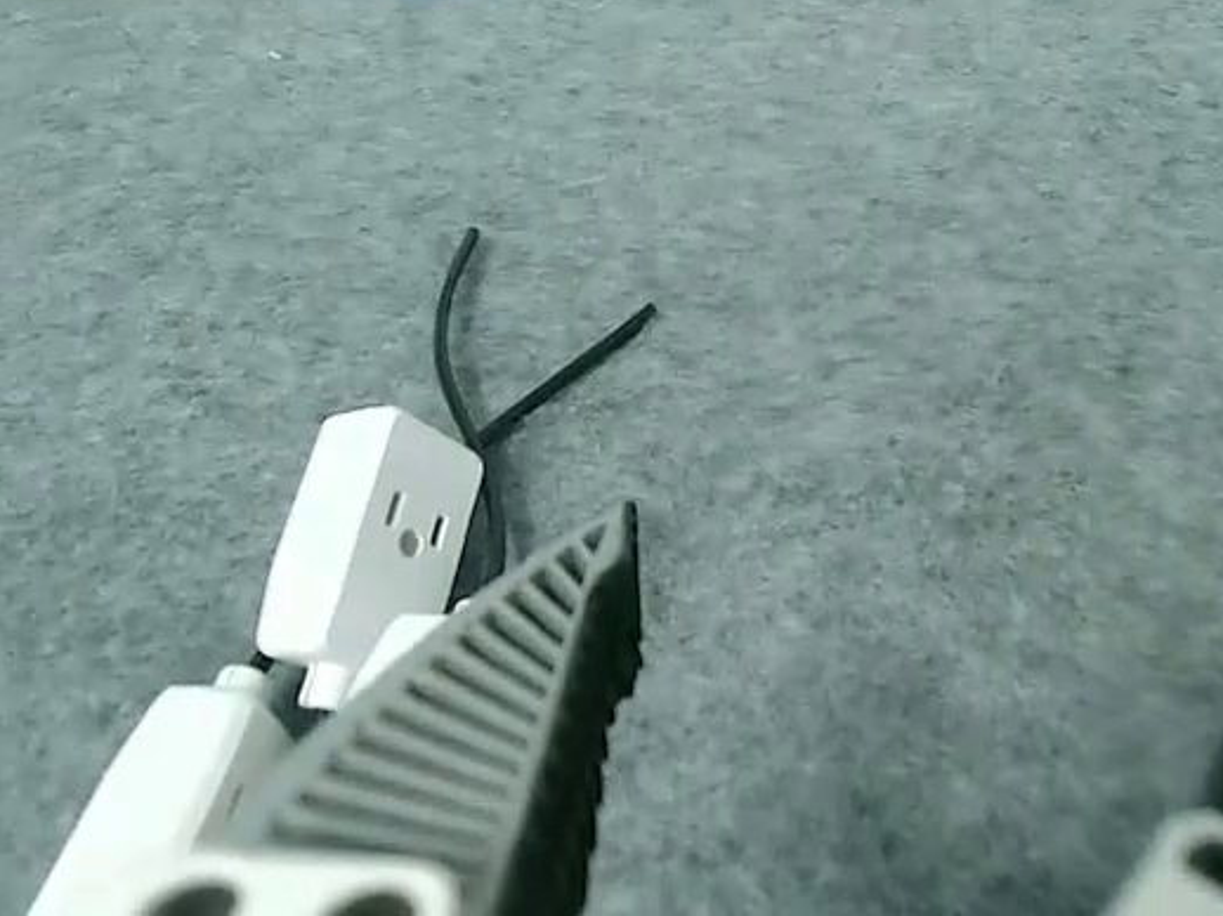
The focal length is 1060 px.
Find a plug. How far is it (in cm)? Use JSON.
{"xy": [367, 555], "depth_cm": 20.0}
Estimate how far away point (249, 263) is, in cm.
30.5
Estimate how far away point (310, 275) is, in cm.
30.1
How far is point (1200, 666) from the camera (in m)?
0.212
